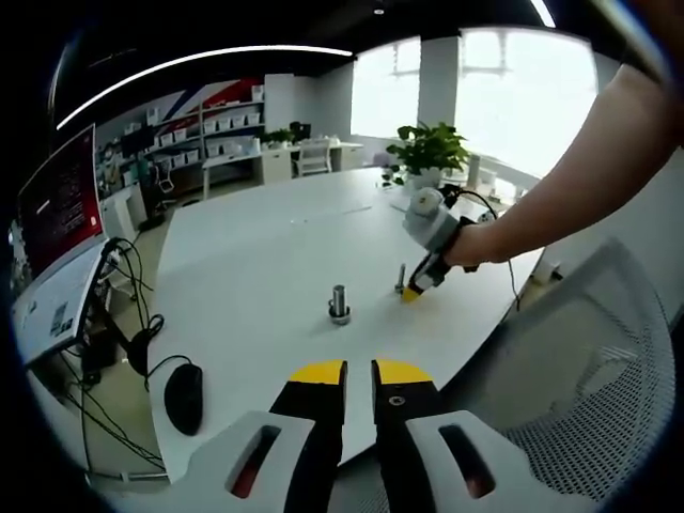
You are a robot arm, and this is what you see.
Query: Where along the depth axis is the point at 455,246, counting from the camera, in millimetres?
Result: around 283 millimetres
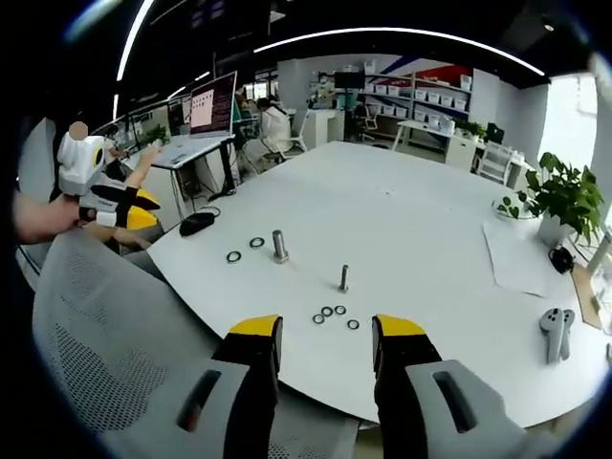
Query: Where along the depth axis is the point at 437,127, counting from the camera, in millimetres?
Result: around 3024 millimetres
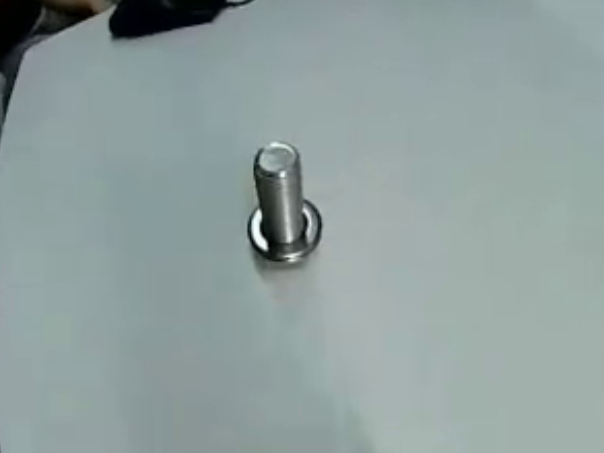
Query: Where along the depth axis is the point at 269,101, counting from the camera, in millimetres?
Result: around 296 millimetres
